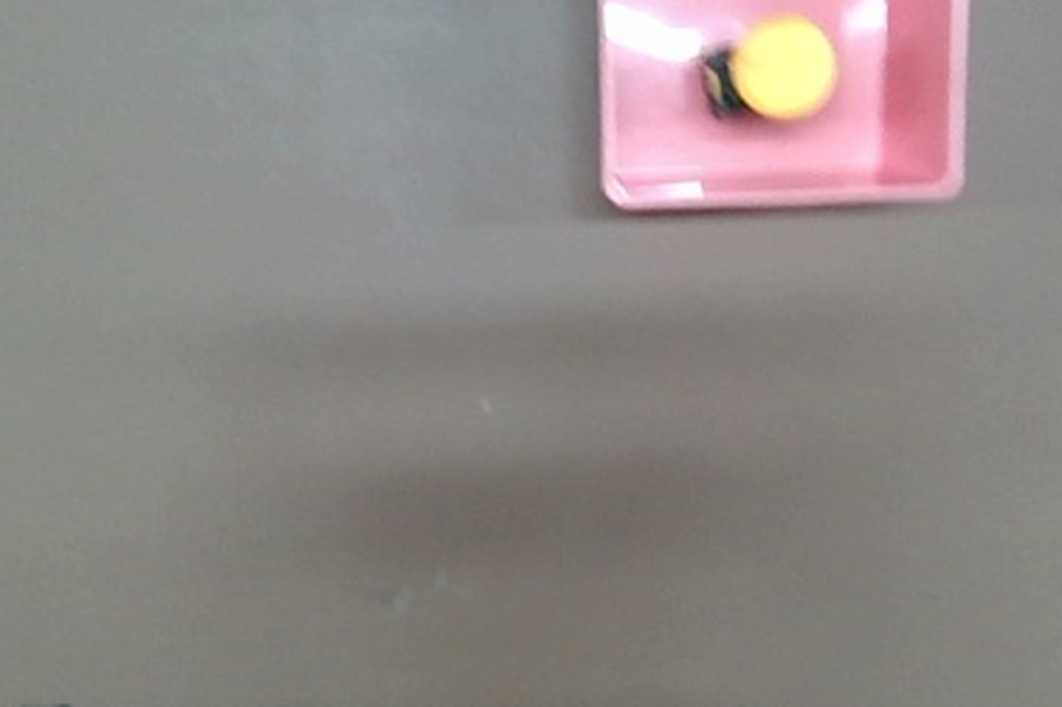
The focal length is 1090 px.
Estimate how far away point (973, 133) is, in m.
0.51
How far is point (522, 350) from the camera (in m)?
0.53
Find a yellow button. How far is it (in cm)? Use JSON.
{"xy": [787, 69], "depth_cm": 42.3}
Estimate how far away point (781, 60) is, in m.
0.42
